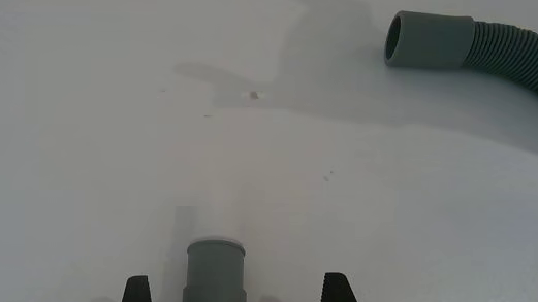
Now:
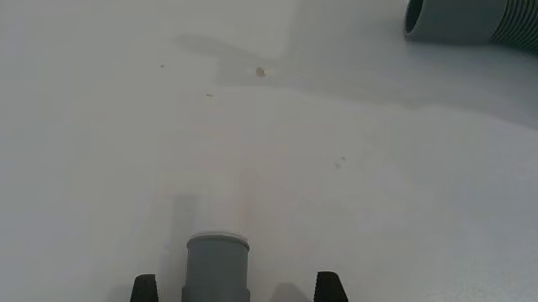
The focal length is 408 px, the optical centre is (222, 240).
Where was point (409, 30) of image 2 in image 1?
[389, 57]
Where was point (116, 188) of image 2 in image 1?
[120, 200]
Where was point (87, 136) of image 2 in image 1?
[93, 154]
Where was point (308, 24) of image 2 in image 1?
[296, 52]
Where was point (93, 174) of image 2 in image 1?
[99, 188]
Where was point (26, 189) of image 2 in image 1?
[37, 202]
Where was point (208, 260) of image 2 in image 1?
[204, 262]
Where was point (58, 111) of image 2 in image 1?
[67, 132]
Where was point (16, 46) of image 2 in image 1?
[29, 75]
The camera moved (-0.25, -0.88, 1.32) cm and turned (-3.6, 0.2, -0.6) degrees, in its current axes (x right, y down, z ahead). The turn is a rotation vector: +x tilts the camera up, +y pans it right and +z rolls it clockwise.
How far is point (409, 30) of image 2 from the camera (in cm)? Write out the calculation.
Match in image 1: (389, 57)
Lens distortion: small
Without the rotation = (389, 57) rotated by (3.6, -0.2, 0.6) degrees = (395, 27)
Parallax in x = 395 - 409 = -14 px
Pixels from centre = 395 - 222 = 173 px
Depth = (focal length * move right - pixels from centre * move ahead) / parallax = (408 * (-0.25) - 173 * 1.32) / (-14) = (-102 - 228.36) / (-14) = -330.36 / (-14) = 23.6 cm
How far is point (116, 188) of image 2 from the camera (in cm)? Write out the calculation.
Match in image 1: (120, 200)
Lens distortion: small
Without the rotation = (120, 200) rotated by (3.6, -0.2, 0.6) degrees = (118, 173)
Parallax in y = 173 - 188 = -15 px
Pixels from centre = 173 - 240 = -67 px
Depth = (focal length * move down - pixels from centre * move ahead) / parallax = (408 * (-0.88) - (-67) * 1.32) / (-15) = (-359.04 - (-88.44)) / (-15) = -270.6 / (-15) = 18.0 cm
